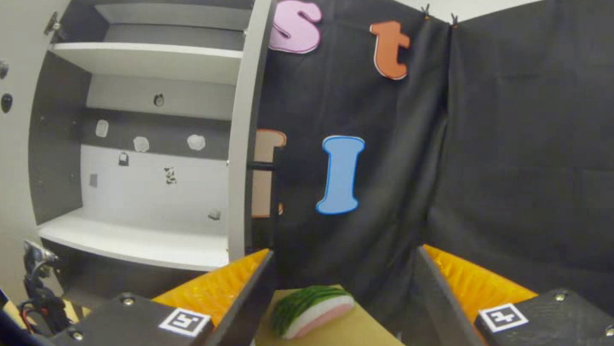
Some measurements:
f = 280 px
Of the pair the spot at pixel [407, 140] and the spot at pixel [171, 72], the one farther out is the spot at pixel [407, 140].
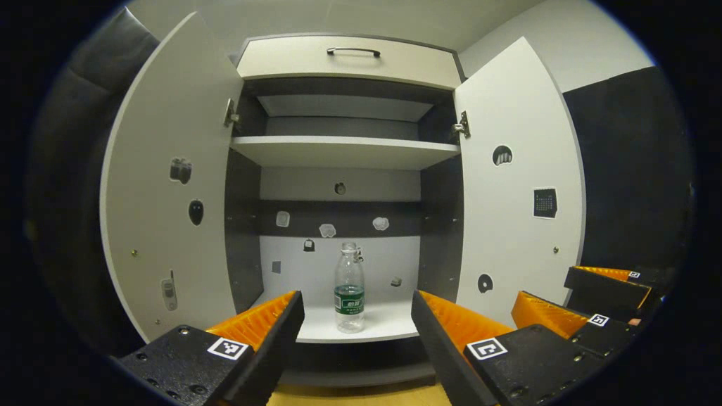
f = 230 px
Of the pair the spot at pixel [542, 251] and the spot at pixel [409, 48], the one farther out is the spot at pixel [409, 48].
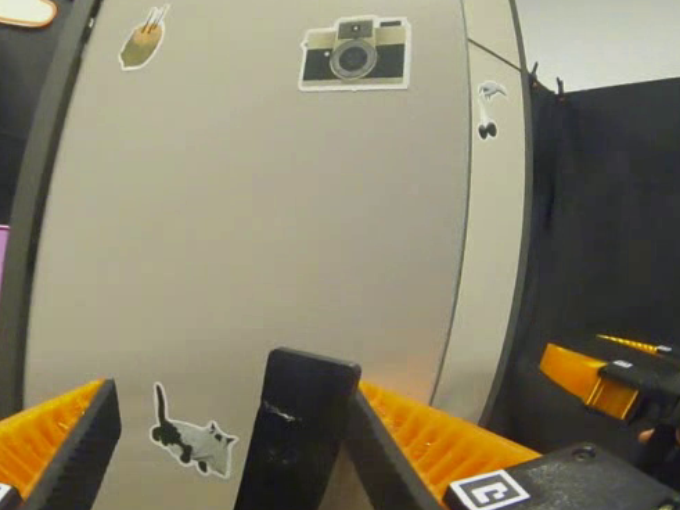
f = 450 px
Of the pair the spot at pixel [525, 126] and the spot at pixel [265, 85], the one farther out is the spot at pixel [525, 126].
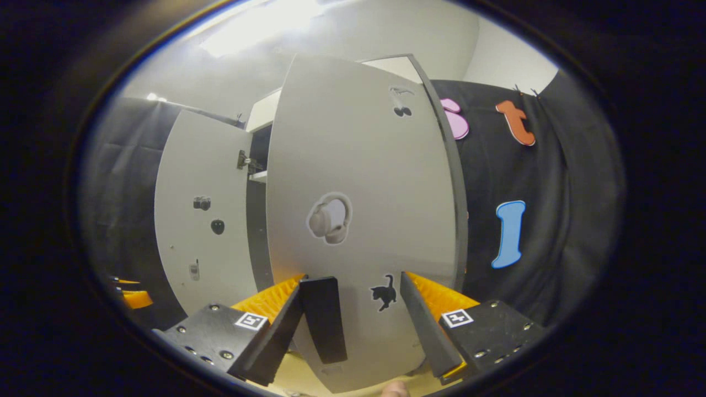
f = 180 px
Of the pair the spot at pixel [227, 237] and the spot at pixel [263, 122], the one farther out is the spot at pixel [263, 122].
